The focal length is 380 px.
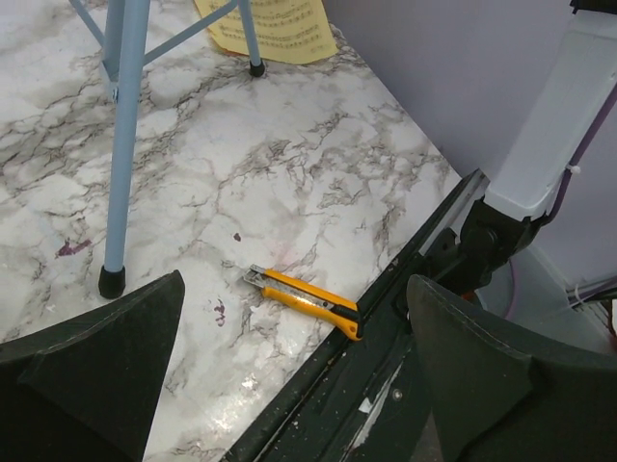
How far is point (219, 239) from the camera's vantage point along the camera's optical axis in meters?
0.381

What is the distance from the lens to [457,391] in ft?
0.327

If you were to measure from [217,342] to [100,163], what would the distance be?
19.9cm

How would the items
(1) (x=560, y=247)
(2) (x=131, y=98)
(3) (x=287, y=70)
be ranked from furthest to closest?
(1) (x=560, y=247) > (3) (x=287, y=70) > (2) (x=131, y=98)

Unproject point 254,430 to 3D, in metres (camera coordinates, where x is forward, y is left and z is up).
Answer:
(0.320, 0.049, -0.166)

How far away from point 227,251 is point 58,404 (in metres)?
0.305

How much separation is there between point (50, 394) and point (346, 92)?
2.011 ft

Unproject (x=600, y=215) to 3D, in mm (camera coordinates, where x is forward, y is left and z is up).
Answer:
(632, -488, 35)

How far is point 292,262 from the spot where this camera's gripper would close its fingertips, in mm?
267

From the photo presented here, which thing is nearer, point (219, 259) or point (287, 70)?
point (219, 259)

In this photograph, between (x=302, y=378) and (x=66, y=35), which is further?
(x=66, y=35)

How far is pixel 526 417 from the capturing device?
0.222 ft

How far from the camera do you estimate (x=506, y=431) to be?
0.246 ft

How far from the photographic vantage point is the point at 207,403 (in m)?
0.310

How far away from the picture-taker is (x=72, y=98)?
36.3 centimetres

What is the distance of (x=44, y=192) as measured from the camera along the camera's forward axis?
1.030 feet

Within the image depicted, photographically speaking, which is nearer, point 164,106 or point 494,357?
point 494,357

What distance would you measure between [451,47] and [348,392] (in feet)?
1.897

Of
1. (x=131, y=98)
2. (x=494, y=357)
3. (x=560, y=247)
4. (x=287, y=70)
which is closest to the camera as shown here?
(x=494, y=357)

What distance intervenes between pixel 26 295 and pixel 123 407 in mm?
237

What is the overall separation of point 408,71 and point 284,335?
555 mm

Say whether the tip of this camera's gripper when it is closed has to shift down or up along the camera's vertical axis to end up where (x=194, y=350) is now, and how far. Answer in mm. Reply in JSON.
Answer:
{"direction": "down", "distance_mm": 80}

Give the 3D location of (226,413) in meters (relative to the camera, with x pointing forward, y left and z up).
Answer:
(0.314, 0.072, -0.149)

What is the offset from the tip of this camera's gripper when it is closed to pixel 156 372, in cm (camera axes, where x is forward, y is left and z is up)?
(-2.5, 4.4, -2.6)

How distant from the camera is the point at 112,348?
97 mm

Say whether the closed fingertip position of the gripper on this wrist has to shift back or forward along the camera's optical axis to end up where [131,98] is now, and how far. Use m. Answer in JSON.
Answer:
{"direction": "forward", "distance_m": 0.091}

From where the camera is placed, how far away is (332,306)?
0.402 meters
